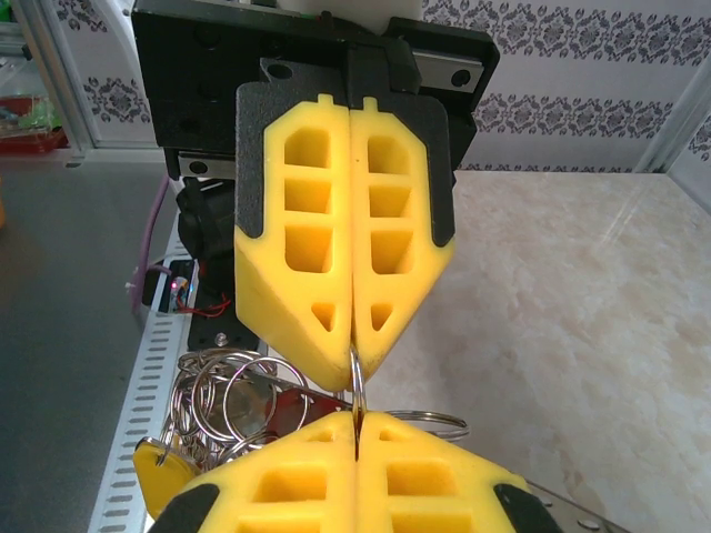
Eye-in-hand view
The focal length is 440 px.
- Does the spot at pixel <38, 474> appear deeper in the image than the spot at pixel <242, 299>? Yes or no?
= Yes.
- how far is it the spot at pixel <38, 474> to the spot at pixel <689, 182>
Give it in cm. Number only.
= 101.6
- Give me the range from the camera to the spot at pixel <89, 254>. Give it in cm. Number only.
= 52.3
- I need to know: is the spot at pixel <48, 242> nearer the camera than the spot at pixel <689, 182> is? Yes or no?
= Yes.
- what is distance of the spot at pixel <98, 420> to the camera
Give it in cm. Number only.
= 38.7
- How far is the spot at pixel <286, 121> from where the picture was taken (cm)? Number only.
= 9.9
